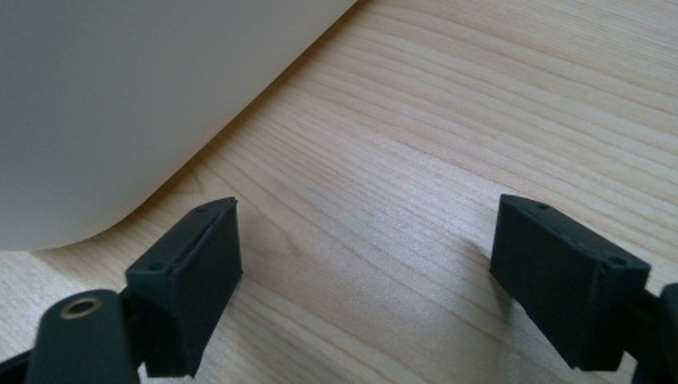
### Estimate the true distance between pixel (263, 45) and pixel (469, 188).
about 9.2 cm

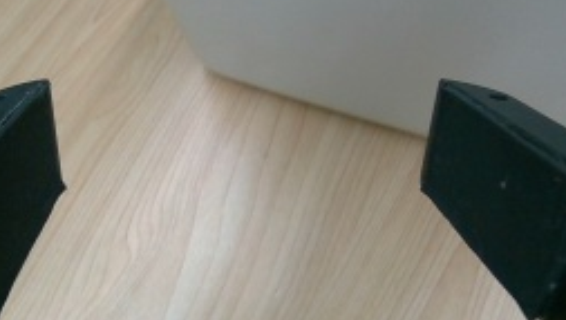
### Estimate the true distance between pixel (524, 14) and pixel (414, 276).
about 12.7 cm

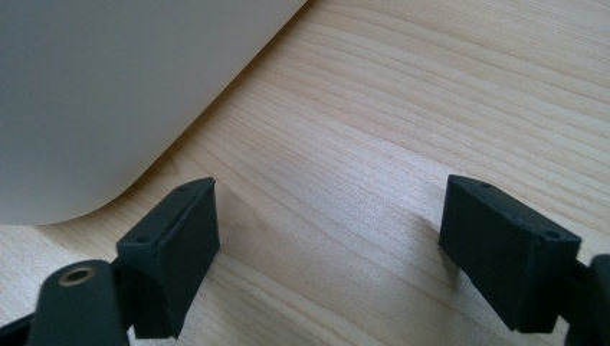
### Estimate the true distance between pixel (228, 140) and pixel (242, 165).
about 1.5 cm

